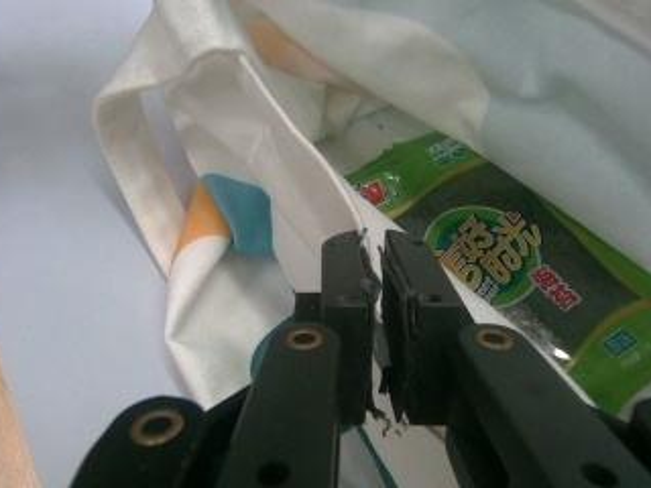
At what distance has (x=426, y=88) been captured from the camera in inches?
7.81

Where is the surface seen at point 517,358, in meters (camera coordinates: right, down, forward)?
(0.029, 0.017, 0.065)

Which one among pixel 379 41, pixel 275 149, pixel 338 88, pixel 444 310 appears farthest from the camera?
pixel 338 88

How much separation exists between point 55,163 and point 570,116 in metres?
0.268

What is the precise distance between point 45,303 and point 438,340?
0.690 feet

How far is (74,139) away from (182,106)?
12.3 cm

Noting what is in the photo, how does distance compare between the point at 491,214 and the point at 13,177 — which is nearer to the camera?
the point at 491,214

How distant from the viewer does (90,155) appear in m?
0.260

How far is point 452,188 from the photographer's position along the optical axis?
0.205m

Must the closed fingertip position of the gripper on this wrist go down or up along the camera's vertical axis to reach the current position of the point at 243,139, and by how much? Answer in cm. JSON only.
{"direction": "up", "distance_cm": 4.6}

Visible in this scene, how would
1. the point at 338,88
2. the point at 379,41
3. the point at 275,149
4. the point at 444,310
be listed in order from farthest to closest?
the point at 338,88, the point at 379,41, the point at 275,149, the point at 444,310

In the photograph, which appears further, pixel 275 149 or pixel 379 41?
pixel 379 41

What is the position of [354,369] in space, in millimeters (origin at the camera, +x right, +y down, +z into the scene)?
(5, 22, 77)

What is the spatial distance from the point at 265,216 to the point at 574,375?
132 millimetres

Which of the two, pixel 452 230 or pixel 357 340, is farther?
pixel 452 230

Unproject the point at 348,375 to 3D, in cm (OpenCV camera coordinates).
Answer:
(0.4, 2.3, 7.7)

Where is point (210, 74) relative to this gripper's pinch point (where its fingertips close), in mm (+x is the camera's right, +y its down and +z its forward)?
(-53, -68, 49)

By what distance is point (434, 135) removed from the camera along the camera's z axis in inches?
8.78

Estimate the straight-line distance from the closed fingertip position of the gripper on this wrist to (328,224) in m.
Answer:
0.024

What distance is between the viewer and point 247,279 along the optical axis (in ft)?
0.668

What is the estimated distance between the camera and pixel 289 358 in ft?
0.218

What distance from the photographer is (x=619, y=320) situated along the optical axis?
169mm

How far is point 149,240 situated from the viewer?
0.715 ft

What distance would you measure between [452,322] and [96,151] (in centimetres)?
25.2

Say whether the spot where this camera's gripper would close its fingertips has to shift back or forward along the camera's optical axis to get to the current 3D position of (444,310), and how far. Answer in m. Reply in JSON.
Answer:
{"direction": "back", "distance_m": 0.039}

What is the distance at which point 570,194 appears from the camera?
187 mm
